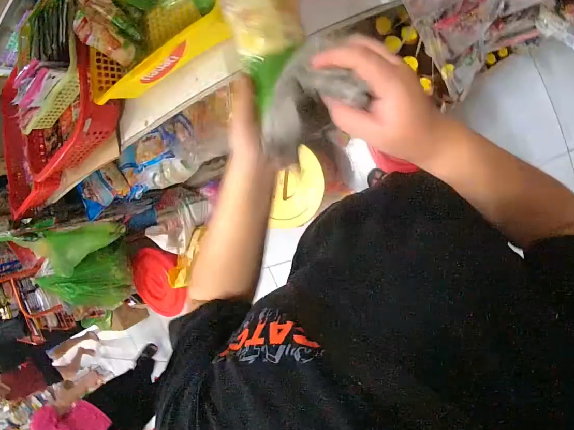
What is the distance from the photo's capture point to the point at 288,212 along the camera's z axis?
1100 millimetres

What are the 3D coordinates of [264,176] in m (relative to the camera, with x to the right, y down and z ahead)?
(-0.024, -0.041, 0.338)

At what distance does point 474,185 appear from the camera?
0.242m

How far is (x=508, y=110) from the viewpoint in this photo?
1072mm

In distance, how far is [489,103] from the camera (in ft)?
3.642

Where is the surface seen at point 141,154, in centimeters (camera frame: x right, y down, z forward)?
(-44.7, -16.5, 88.2)

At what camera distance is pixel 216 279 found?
0.373 metres

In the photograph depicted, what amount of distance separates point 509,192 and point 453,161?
7.0 cm

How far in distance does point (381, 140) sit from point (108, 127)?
51.7 centimetres

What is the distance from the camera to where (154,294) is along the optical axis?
4.572 ft

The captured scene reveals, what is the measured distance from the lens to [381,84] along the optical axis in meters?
0.204

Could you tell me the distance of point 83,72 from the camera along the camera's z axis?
1.397 feet

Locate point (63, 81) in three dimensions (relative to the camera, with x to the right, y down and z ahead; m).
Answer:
(-0.401, -0.206, 0.414)

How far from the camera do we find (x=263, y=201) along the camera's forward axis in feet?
1.163
